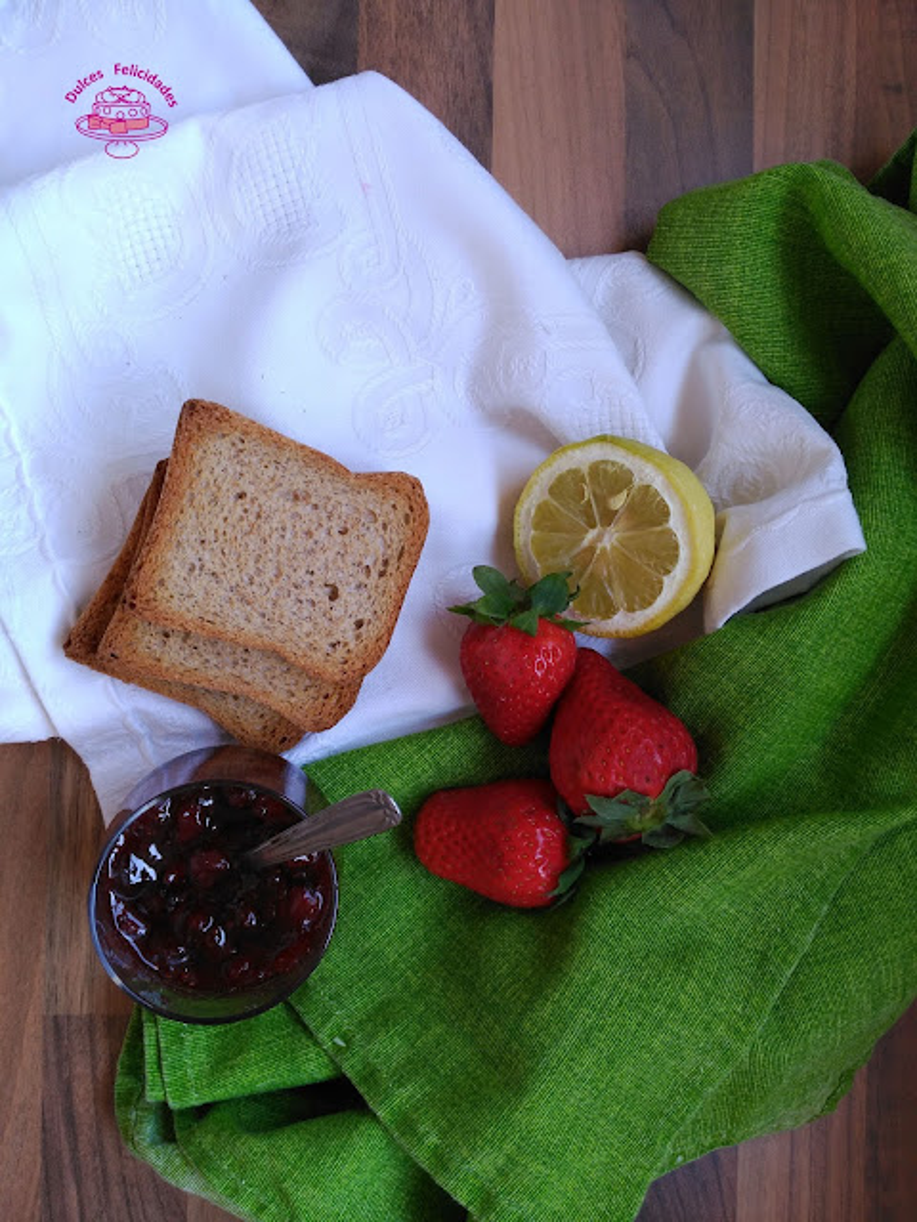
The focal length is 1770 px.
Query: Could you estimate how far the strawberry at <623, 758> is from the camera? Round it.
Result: 22 inches
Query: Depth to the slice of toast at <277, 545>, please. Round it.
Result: 23 inches
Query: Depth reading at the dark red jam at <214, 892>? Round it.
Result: 22 inches
